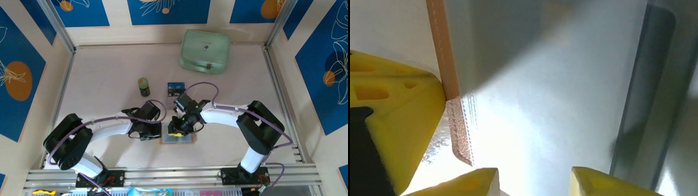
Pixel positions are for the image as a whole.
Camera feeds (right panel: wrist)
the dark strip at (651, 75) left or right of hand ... right
